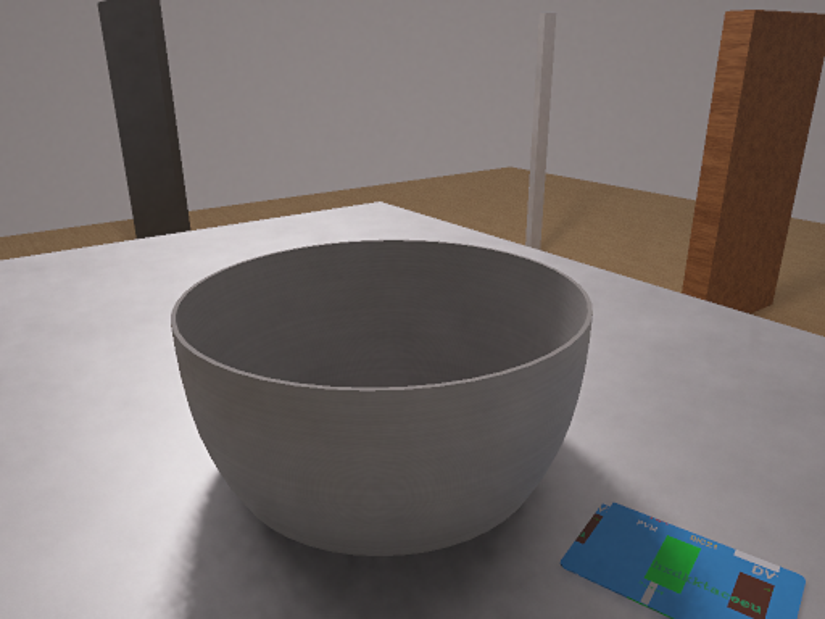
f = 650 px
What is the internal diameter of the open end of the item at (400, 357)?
About 0.198m.
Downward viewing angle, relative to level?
About 21°.
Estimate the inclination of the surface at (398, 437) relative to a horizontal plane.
About 88°.
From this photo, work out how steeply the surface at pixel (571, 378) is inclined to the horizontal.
About 87°.
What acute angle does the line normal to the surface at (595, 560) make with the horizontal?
About 90°.
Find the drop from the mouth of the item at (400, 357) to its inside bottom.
About 0.088m.
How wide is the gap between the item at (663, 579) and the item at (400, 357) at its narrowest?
About 0.027m.
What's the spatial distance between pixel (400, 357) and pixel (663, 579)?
About 0.215m.
